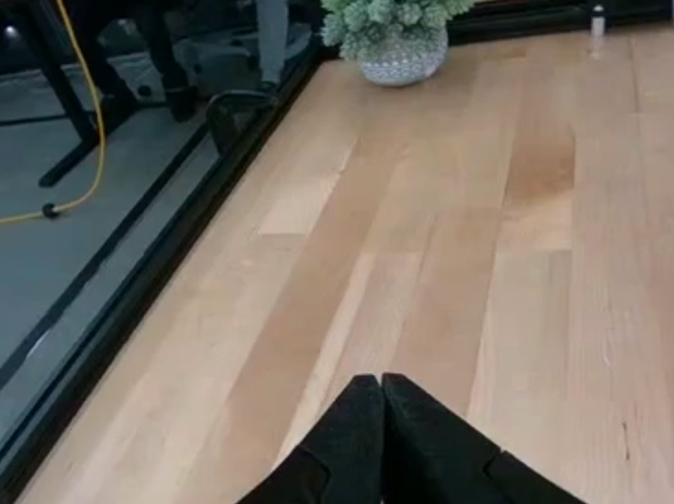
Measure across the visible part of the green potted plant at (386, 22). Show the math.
True span ≈ 11.5 cm
Edge pixels: (325, 22), (446, 22)
Span in pixels = 446 - 325 = 121 px
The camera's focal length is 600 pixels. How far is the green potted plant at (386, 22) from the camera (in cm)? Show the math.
Distance from the camera = focal length × true span / span in pixels = 600 × 11.5 / 121 = 57.0 cm
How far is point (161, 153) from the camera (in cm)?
279.9
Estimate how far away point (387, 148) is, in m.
0.54
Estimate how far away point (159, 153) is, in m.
2.80
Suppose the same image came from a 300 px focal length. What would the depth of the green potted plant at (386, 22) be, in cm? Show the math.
Distance from the camera = focal length × true span / span in pixels = 300 × 11.5 / 121 = 28.5 cm
